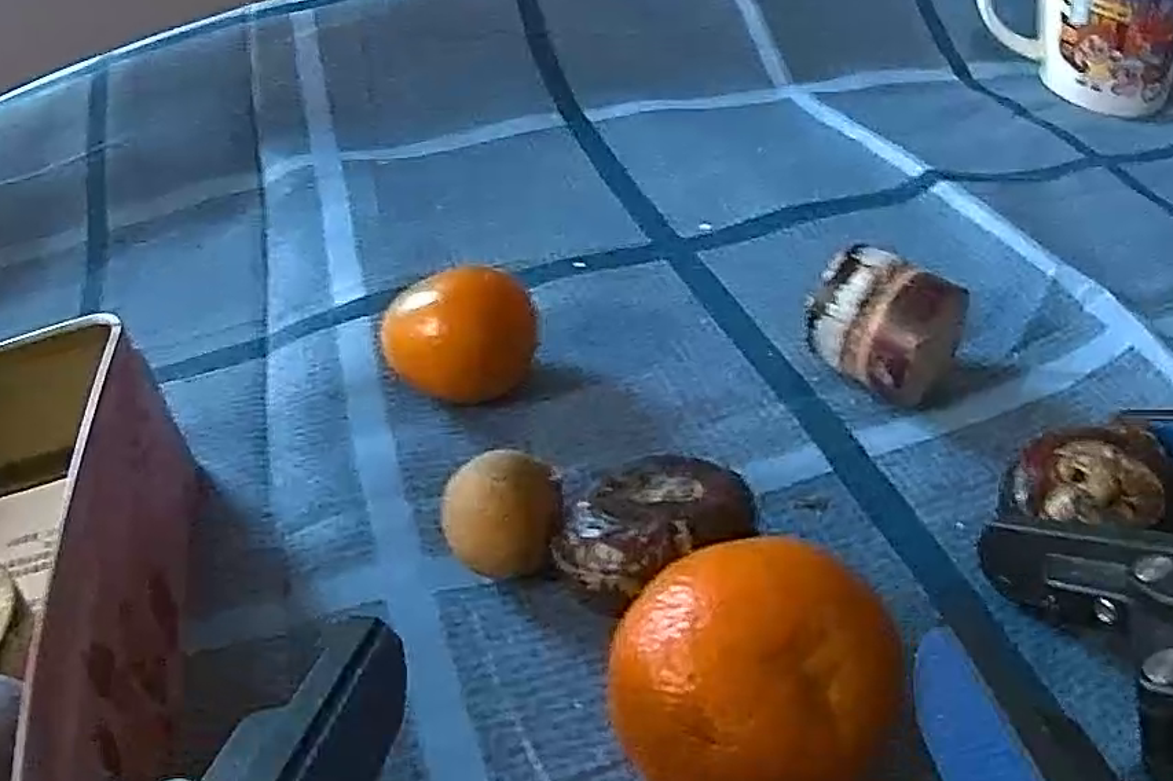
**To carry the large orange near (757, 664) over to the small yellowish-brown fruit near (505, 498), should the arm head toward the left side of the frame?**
yes

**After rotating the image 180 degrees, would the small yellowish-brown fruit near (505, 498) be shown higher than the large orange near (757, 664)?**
no

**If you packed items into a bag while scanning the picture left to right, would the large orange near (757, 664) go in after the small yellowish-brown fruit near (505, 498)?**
yes

